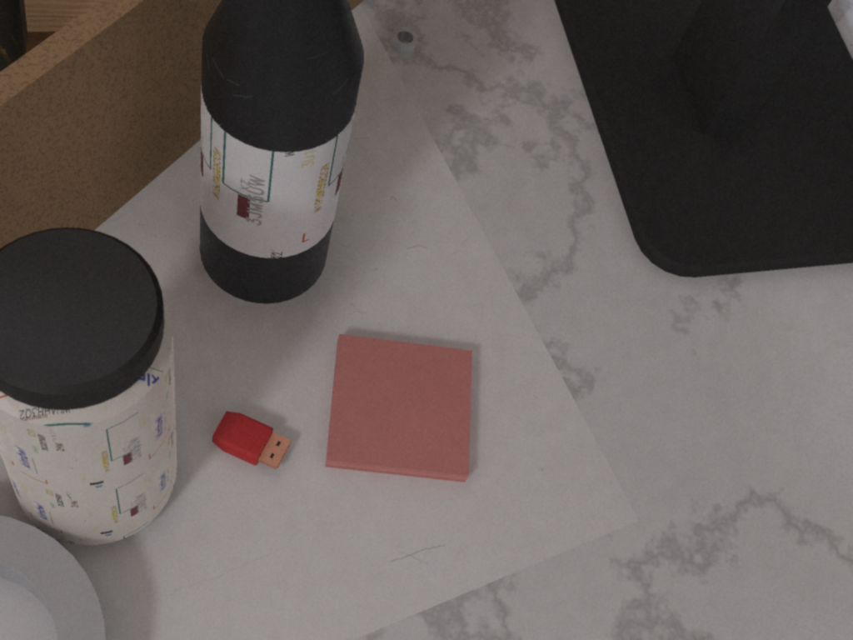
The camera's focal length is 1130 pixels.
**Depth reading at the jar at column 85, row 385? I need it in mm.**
339 millimetres

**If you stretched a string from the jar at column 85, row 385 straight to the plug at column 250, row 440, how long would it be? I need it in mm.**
148 millimetres

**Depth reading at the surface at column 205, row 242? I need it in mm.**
509 millimetres

